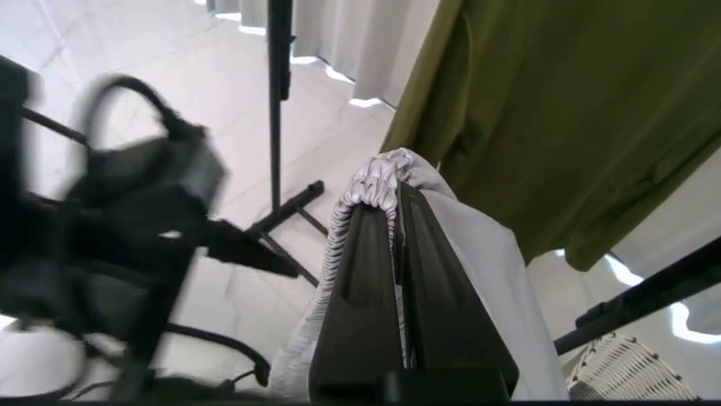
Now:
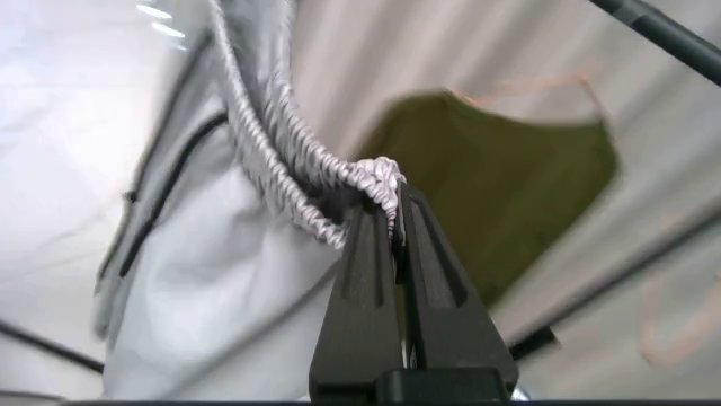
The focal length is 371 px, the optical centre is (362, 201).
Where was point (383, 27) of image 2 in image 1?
out of view
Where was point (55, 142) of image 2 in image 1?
[114, 130]
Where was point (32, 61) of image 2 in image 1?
[72, 55]
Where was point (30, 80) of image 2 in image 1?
[77, 75]
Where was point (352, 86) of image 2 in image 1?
out of view
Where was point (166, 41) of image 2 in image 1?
out of view
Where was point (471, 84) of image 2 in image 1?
out of view
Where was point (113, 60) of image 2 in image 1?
[143, 33]
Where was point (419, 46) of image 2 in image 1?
out of view
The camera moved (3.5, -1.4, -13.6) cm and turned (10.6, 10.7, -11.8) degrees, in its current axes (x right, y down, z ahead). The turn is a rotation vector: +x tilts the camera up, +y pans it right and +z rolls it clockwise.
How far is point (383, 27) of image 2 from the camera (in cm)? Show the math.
Same point in image 1: out of view, so can't triangulate
Depth by eye: about 137.8 cm
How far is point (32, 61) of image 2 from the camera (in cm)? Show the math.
Same point in image 1: (72, 55)
Lens distortion: too large to triangulate
Depth by eye: about 143.5 cm
